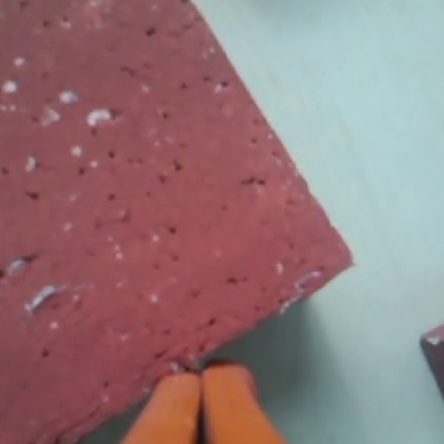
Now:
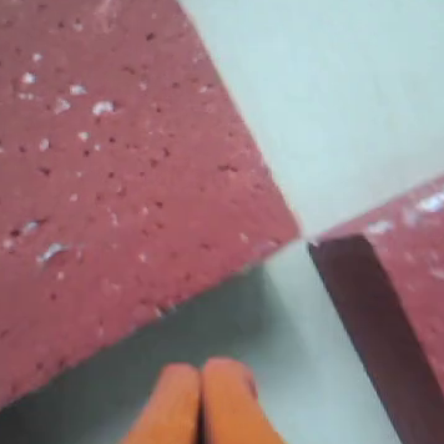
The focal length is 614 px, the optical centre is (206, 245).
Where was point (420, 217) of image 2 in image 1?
out of view
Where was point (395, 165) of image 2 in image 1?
out of view
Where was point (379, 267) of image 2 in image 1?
out of view
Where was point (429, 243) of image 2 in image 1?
out of view
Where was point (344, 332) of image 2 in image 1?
out of view
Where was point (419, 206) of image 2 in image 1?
out of view
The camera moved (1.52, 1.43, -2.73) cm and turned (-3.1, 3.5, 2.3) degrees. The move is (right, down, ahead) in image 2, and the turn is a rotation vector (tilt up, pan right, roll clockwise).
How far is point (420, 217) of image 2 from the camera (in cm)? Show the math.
In image 1: out of view, so can't triangulate
Estimated depth ≈ 15.5 cm
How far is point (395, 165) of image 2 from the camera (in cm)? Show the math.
In image 1: out of view, so can't triangulate
Estimated depth ≈ 20.6 cm
